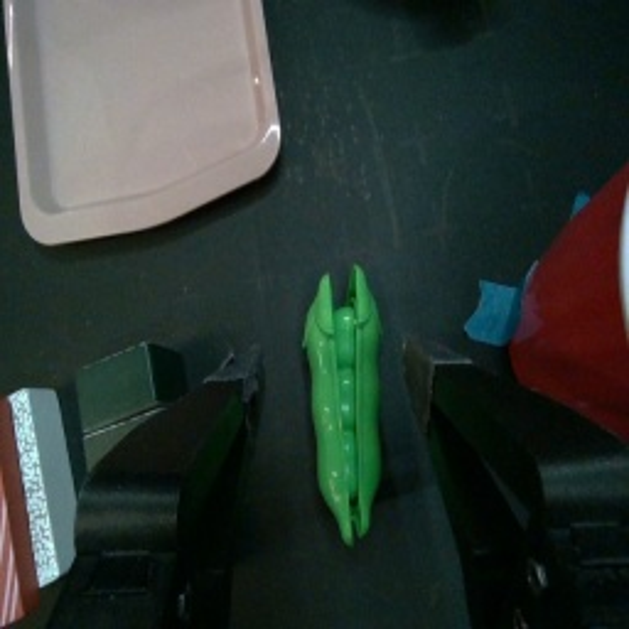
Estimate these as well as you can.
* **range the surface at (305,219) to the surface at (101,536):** 0.159 m
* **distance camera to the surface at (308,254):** 0.202 m
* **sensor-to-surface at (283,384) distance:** 0.193 m
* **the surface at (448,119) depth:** 0.206 m
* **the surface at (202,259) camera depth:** 0.205 m
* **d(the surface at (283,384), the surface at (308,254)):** 0.052 m
